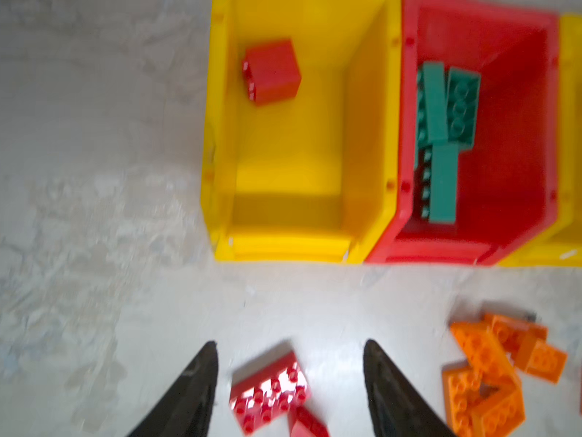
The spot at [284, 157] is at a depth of 0.223 m.
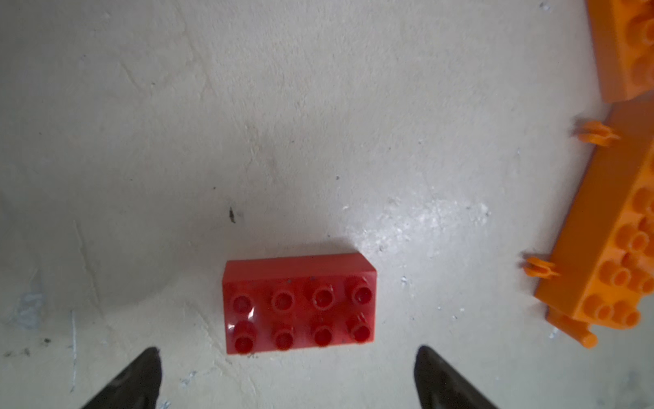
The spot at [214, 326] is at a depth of 0.125 m.
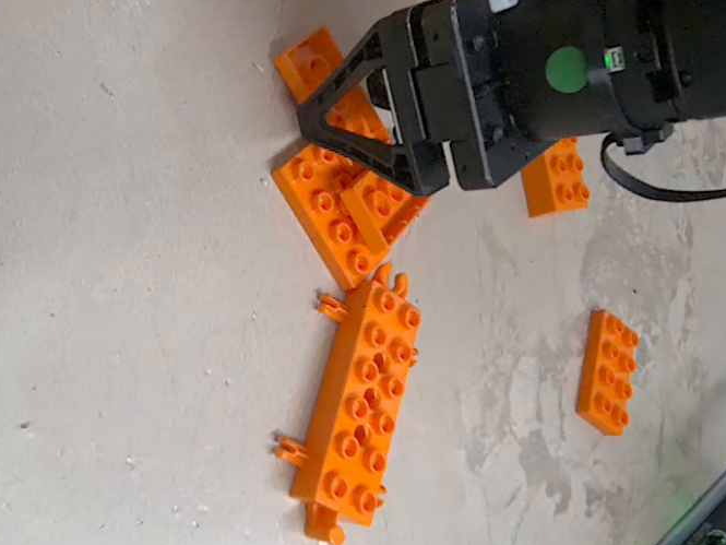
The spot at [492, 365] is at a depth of 0.414 m.
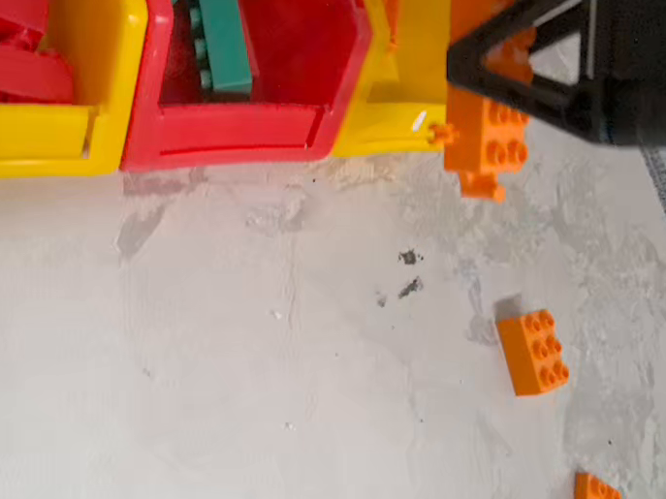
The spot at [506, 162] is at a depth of 0.297 m.
